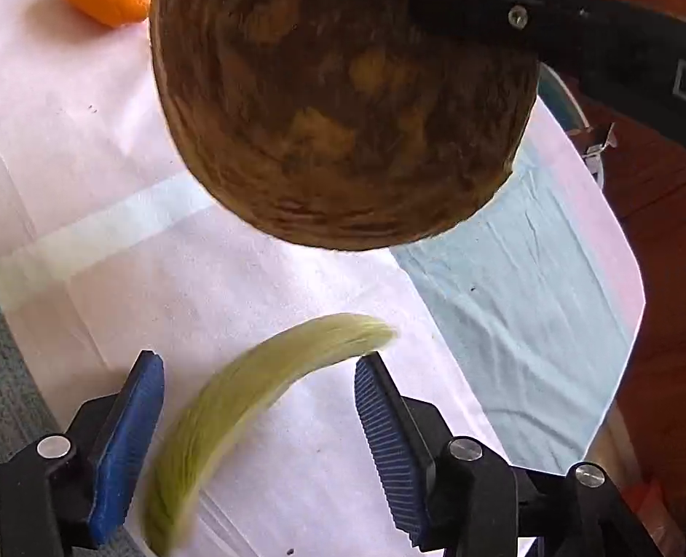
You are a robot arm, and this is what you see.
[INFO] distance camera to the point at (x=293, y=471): 13cm.
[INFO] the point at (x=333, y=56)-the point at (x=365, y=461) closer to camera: The point at (x=333, y=56).
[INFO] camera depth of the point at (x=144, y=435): 9cm.
